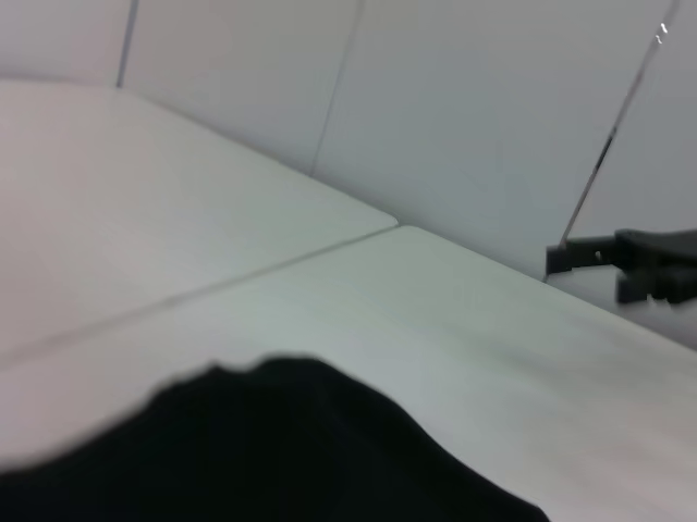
Prompt: If I drew a straight line from the surface at <180, 87> to the surface at <45, 21>, how long would it be? A rough figure will do.
Response: The distance is about 20 centimeters.

Prompt: Estimate depth: the surface at <28, 462>. A rough figure will do.
Response: 33 centimeters, roughly.

Prompt: Distance between the surface at <247, 40> and the surface at <28, 462> please
A rough figure will do.
Response: Somewhere around 71 centimeters.

Prompt: Which of the two, the surface at <569, 144> or the surface at <331, 437>, is further from the camera?
Response: The surface at <569, 144> is deeper.

